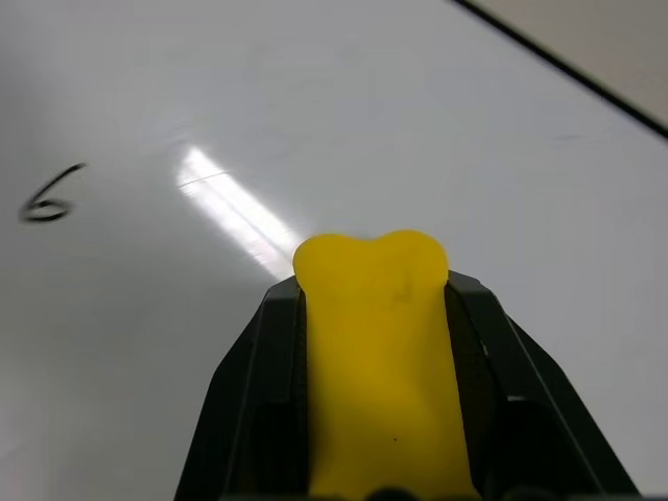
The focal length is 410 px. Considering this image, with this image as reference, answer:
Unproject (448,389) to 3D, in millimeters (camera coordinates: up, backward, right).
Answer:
(-27, -78, 23)

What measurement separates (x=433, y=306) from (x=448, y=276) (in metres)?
0.010

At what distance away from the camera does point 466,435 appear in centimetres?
7.3

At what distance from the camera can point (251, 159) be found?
0.453ft

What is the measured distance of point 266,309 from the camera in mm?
79

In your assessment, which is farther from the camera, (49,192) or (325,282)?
(49,192)

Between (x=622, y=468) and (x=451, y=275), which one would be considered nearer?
(x=622, y=468)

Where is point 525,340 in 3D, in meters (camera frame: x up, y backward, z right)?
(-0.016, -0.072, 0.035)

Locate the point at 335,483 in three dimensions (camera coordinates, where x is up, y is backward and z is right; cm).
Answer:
(-4.0, -7.0, 0.1)

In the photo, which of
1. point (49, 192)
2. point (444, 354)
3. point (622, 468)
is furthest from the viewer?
point (49, 192)

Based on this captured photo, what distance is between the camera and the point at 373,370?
0.080 meters

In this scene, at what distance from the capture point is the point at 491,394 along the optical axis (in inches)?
2.49

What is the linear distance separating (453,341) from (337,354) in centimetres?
2.3

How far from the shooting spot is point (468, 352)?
0.239 ft

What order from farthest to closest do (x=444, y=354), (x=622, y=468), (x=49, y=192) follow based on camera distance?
(x=49, y=192), (x=444, y=354), (x=622, y=468)

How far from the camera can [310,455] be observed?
7.2 cm

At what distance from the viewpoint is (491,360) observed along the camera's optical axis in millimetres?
65

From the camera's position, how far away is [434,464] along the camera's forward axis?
0.232 feet

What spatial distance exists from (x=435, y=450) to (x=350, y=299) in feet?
0.107

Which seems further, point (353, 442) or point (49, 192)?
point (49, 192)

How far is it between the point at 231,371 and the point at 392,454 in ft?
0.103
